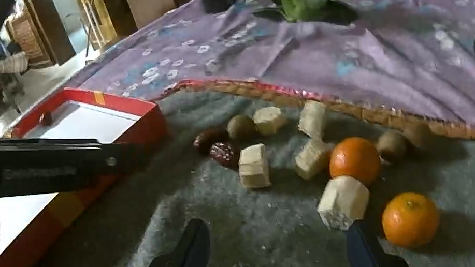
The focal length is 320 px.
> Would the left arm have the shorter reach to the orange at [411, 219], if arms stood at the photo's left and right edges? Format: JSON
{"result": "no"}
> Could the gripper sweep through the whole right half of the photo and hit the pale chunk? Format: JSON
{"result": "yes"}
